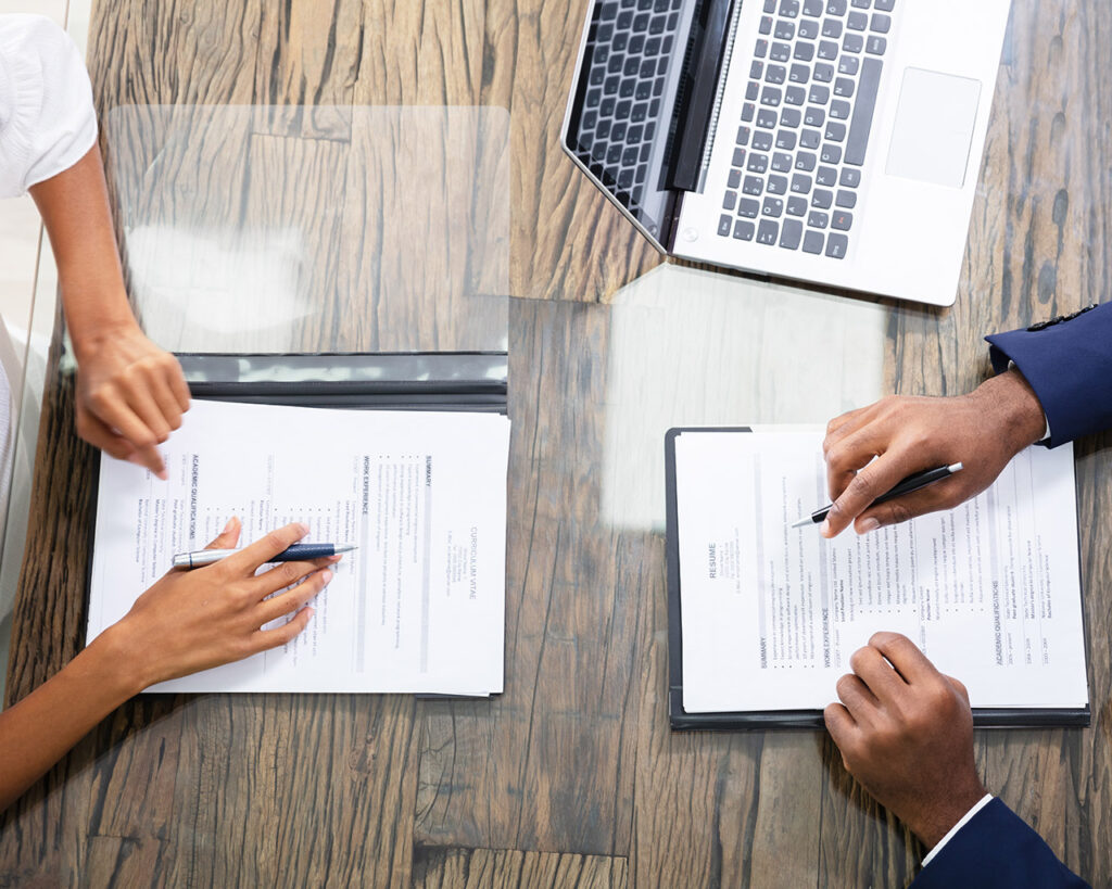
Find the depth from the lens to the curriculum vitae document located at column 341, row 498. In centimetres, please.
90cm.
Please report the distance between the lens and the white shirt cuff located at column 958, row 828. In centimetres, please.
86cm.
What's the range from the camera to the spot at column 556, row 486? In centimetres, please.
92cm.
